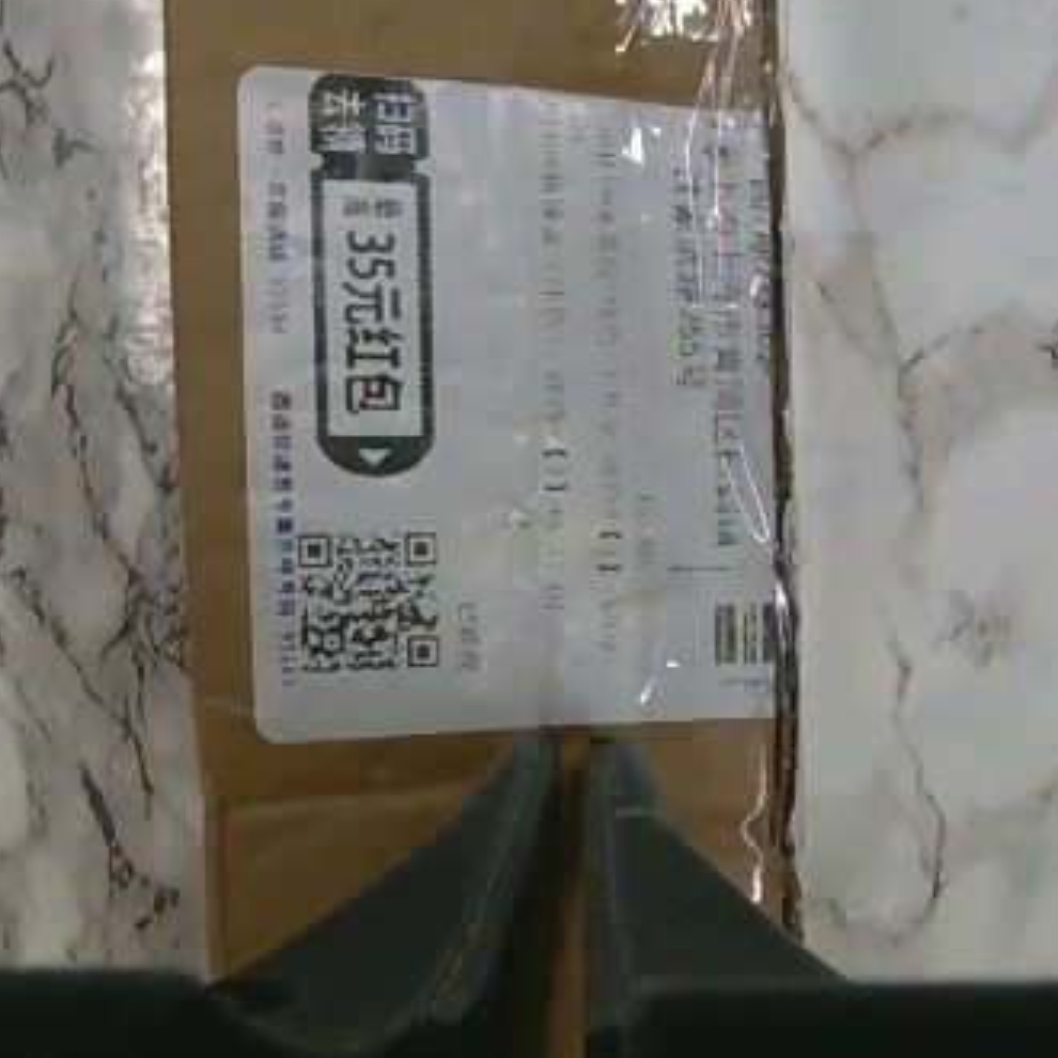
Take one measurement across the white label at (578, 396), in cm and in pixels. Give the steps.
Actual span ≈ 6.2 cm
Edges: (248, 405), (771, 392)
Span in the image = √((771 - 248)² + (405 - 392)²) = 523 px
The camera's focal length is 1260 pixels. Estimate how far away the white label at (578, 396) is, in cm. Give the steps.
Depth = focal length × actual span / span in the image = 1260 × 6.2 / 523 = 14.9 cm
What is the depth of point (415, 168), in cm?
14.0
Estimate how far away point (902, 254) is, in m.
0.242
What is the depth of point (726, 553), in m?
0.154
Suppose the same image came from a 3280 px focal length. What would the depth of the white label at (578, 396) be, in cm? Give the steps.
Depth = focal length × actual span / span in the image = 3280 × 6.2 / 523 = 38.9 cm
